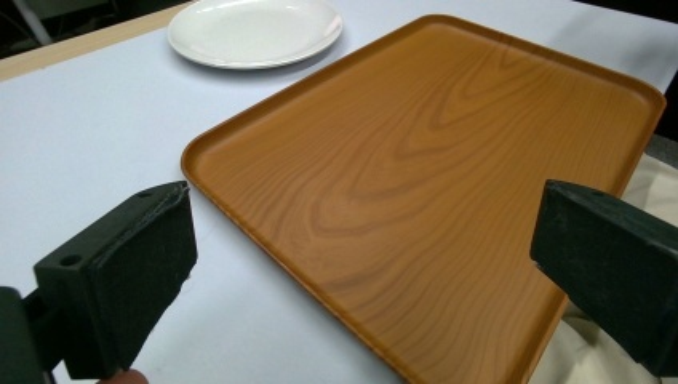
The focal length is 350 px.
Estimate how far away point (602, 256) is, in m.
0.07
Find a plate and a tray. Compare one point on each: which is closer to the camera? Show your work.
Plate: at (256, 29), depth: about 42.2 cm
Tray: at (416, 184), depth: about 25.9 cm
Compare the depths: 25.9 < 42.2
Closer: tray
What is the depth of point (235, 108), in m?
0.32
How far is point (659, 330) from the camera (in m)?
0.06
